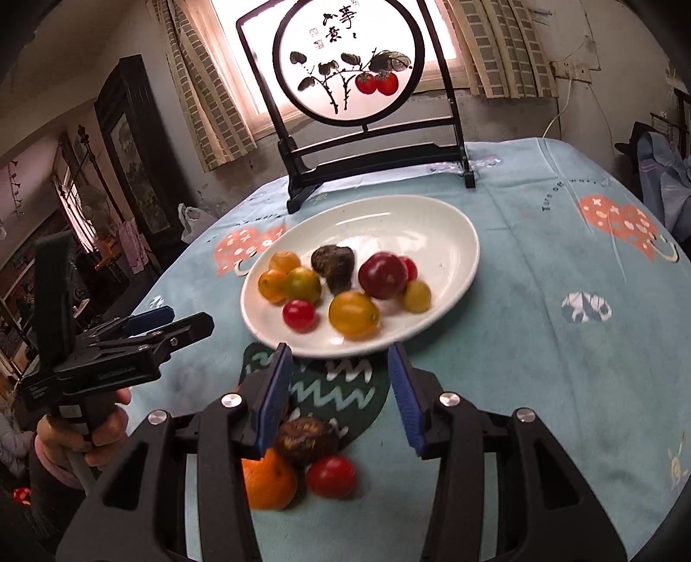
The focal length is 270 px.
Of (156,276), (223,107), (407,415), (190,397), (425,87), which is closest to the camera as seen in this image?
(407,415)

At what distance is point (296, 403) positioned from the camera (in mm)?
197

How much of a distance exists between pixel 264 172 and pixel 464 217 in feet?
4.101

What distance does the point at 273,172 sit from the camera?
49.25 inches

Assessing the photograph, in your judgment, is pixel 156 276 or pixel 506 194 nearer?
pixel 506 194

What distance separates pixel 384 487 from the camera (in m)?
0.127

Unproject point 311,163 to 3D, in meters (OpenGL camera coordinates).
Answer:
(-0.145, 0.559, -1.158)

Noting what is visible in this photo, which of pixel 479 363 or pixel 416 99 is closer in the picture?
pixel 479 363

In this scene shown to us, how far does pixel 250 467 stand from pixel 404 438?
0.328ft

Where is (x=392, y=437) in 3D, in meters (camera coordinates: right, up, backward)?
(0.033, -0.103, -0.153)

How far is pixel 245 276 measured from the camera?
0.370 meters

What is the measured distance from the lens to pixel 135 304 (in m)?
1.439

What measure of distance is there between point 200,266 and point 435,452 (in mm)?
488

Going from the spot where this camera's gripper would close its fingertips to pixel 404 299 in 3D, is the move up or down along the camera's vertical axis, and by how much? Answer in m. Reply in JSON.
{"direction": "up", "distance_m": 0.022}

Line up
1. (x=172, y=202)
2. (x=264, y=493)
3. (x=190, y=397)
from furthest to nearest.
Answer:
(x=172, y=202)
(x=190, y=397)
(x=264, y=493)

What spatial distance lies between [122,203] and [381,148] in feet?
6.306

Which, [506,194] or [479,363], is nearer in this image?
[479,363]

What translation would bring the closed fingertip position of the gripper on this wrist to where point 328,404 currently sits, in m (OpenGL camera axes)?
(-0.011, -0.058, -0.060)

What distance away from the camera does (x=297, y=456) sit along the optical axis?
0.436ft

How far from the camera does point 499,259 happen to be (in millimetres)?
238

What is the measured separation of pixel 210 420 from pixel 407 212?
0.321m

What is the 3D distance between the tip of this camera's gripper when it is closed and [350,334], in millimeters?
75

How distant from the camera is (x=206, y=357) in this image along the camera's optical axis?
0.884 feet

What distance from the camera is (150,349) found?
115mm

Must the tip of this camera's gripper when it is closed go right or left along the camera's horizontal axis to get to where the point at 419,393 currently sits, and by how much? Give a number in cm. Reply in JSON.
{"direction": "right", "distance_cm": 2.5}

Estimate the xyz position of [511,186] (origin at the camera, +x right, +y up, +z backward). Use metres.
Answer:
(0.262, 0.149, -0.332)

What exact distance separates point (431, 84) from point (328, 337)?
103.9cm
